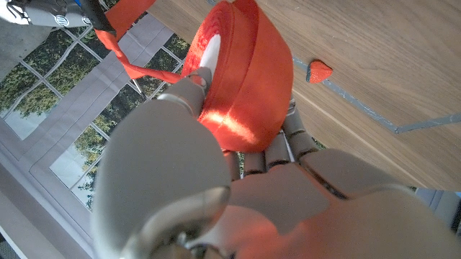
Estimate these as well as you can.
Judging by eye, the spool is 9.5 cm from the camera.
The scene depth at the small red toy strawberry is 34.3 cm.
To fit around the small red toy strawberry, the fingers should spread 4.4 cm.
The distance separating the small red toy strawberry at pixel (318, 71) and the spool at pixel (241, 68) is roughly 32.3 cm.
